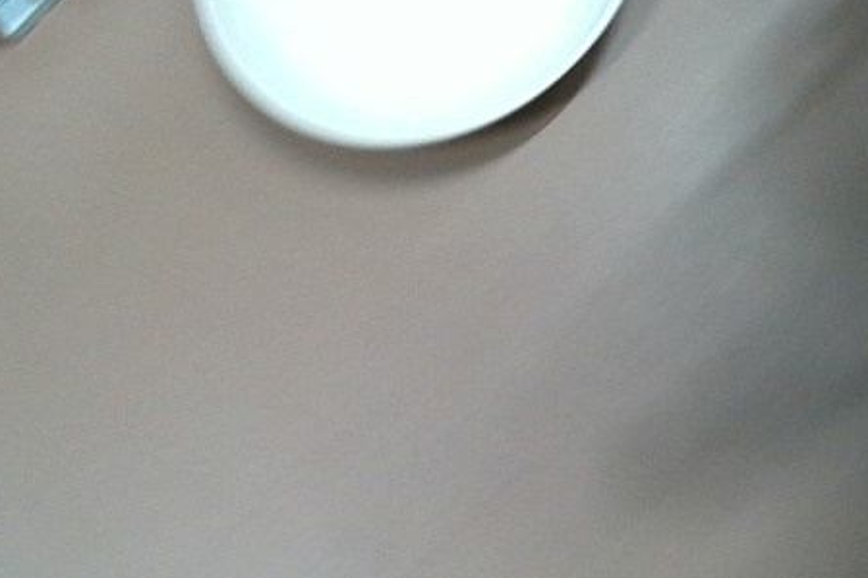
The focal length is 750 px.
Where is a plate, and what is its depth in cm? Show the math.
Location: (376, 37)
Opposite edges: (205, 37), (598, 37)
Apparent size = 598 - 205 = 393 px
Physical size ≈ 17.3 cm
Depth = focal length · physical size / apparent size = 750 · 17.3 / 393 = 33.0 cm
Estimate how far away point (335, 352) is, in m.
0.338
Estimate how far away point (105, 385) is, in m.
0.362
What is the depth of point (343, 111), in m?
0.328
